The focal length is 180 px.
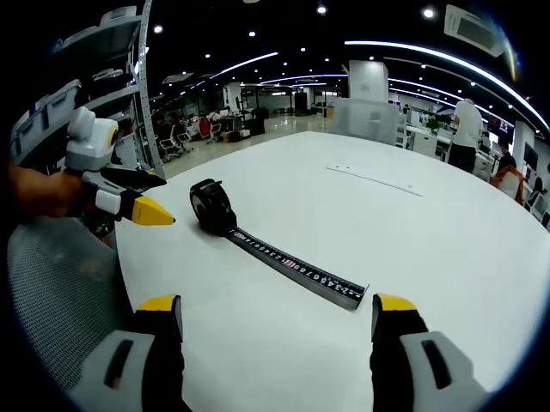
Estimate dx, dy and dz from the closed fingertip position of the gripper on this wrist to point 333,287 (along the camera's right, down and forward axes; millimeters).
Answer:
(57, 24, 61)

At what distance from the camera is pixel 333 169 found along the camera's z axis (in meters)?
0.520

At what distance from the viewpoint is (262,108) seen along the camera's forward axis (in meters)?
4.989

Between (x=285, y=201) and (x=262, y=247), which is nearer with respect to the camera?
(x=262, y=247)

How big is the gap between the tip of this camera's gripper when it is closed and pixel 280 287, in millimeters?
90

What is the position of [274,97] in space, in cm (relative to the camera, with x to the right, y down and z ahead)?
(-15.7, -385.0, 521.0)

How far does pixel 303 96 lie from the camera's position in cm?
491.5

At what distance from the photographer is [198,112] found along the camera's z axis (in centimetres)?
500.7

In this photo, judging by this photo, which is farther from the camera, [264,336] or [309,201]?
[309,201]

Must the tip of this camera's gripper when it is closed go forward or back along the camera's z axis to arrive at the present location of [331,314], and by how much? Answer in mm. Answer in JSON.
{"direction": "forward", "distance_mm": 48}

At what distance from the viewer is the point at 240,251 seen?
0.874 feet

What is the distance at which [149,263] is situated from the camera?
244mm

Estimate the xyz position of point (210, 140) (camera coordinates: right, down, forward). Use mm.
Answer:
(-1931, -2036, 4596)

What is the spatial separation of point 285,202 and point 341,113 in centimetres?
101.7

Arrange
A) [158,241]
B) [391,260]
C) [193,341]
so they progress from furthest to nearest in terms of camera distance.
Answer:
[158,241]
[391,260]
[193,341]

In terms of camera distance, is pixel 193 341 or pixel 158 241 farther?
pixel 158 241

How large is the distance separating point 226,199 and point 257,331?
0.207 m

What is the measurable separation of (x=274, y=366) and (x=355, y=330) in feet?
0.300

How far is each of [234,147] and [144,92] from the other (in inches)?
132.51

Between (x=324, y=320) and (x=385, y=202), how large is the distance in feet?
0.982

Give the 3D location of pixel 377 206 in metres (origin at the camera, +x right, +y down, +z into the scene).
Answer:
(0.208, -0.012, 0.343)

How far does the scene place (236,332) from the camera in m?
0.161

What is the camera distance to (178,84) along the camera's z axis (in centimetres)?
410.6

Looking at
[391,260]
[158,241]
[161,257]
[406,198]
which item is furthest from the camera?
[406,198]

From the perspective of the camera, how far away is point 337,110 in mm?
1063

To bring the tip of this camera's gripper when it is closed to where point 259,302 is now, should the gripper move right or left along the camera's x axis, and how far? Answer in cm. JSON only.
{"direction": "left", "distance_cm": 2.7}

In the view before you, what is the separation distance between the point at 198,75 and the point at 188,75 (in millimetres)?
393
